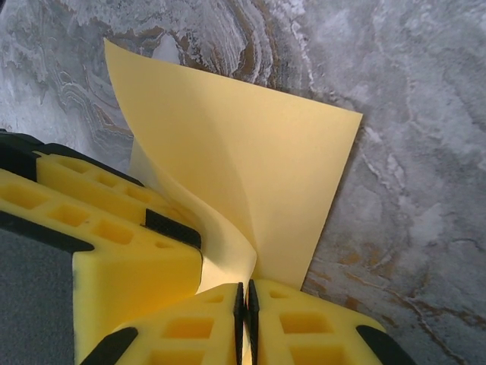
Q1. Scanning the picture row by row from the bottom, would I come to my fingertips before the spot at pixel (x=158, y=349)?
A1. No.

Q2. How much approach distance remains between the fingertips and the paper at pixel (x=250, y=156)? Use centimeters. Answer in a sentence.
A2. For the fingertips to be even with the paper at pixel (x=250, y=156), the arm must advance 1.7 centimetres.

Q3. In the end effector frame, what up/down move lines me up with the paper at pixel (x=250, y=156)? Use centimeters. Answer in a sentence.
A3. In the gripper frame, the paper at pixel (x=250, y=156)'s up/down displacement from the approach line is 4.0 centimetres up.

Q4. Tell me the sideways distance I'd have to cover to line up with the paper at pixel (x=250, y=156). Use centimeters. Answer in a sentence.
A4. For the fingers to line up with the paper at pixel (x=250, y=156), the hand should shift 0.1 centimetres to the right.

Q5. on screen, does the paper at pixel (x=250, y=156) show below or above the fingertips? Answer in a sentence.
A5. The paper at pixel (x=250, y=156) appears above the fingertips in the photo.

